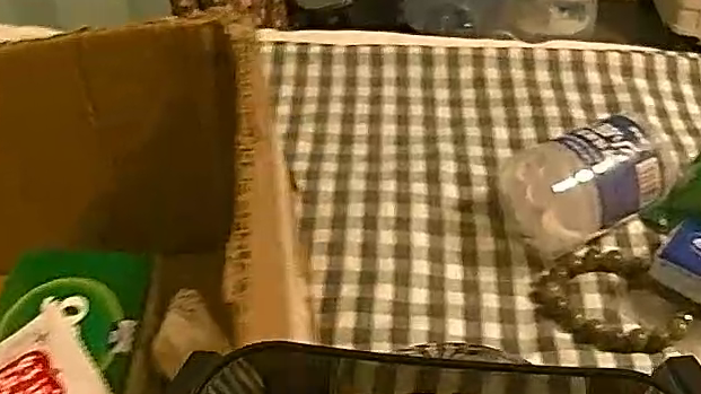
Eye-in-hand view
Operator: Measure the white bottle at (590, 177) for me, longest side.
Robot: approximately 9.8 centimetres
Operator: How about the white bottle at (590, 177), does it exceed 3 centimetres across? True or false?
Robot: true
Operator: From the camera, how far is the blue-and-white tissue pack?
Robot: approximately 34.5 centimetres
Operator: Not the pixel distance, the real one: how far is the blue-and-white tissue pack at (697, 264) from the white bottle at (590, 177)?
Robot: approximately 7.3 centimetres
